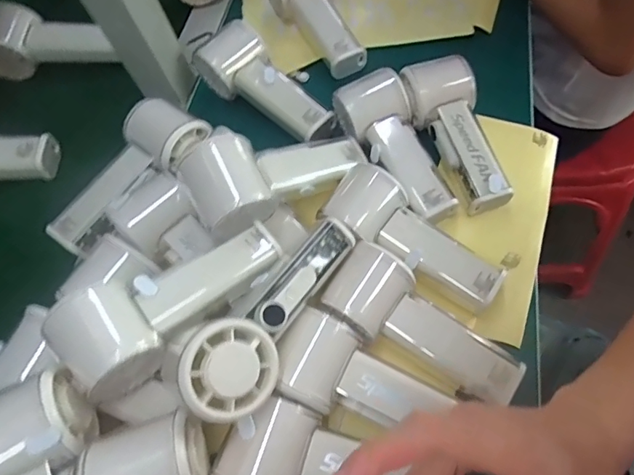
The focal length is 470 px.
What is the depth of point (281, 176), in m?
0.355
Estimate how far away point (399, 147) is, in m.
0.402
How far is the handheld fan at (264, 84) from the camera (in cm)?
46.7
